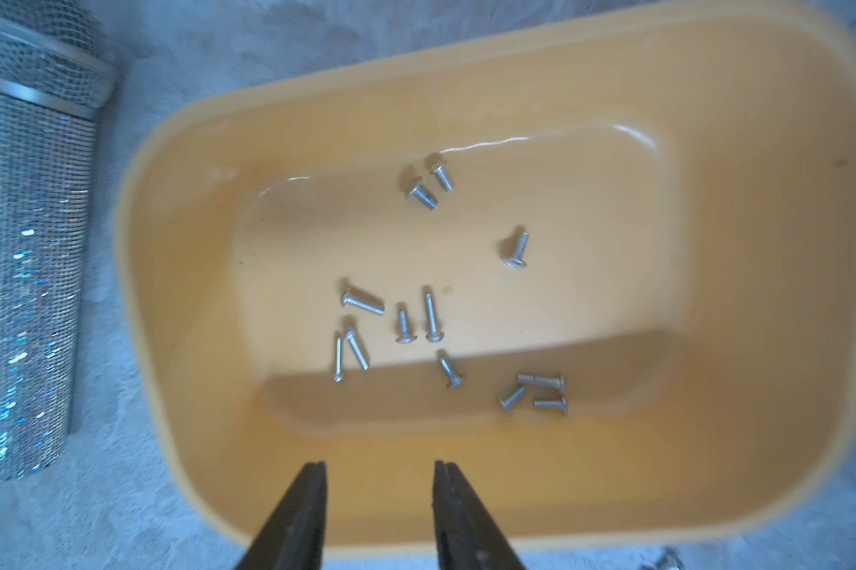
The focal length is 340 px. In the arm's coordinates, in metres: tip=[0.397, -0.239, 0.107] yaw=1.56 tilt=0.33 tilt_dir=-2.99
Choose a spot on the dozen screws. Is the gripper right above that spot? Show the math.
Dozen screws: pixel (404, 326)
Where the gripper would land: (394, 356)
Offset right in the image: about 0.006 m
Offset up in the image: about 0.016 m
Image right, in the arm's axes = (cos(yaw), sin(yaw)) = (cos(1.56), sin(1.56)) = (0.011, 1.000)
Image up, in the arm's axes = (-sin(yaw), cos(yaw)) = (-1.000, 0.011)
Move = offset right * image right + offset up * image up = 0.006 * (0.011, 1.000) + 0.016 * (-1.000, 0.011) = (-0.016, 0.006) m
New position = tip + move = (0.397, -0.239) + (-0.016, 0.006) = (0.381, -0.233) m
Distance to move = sqrt((-0.016)^2 + 0.006^2) = 0.017 m
Lined up (within 0.02 m)? 0.017 < 0.02, so yes
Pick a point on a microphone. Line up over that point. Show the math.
Microphone: pixel (26, 279)
Where the gripper would land: (394, 356)
Offset right in the image: about -0.170 m
Offset up in the image: about 0.042 m
Image right, in the arm's axes = (cos(yaw), sin(yaw)) = (cos(1.56), sin(1.56)) = (0.011, 1.000)
Image up, in the arm's axes = (-sin(yaw), cos(yaw)) = (-1.000, 0.011)
Move = offset right * image right + offset up * image up = -0.170 * (0.011, 1.000) + 0.042 * (-1.000, 0.011) = (-0.044, -0.170) m
New position = tip + move = (0.397, -0.239) + (-0.044, -0.170) = (0.353, -0.409) m
Distance to move = sqrt((-0.044)^2 + (-0.170)^2) = 0.176 m
Lined up to begin with (within 0.02 m)? 0.176 >= 0.02, so no
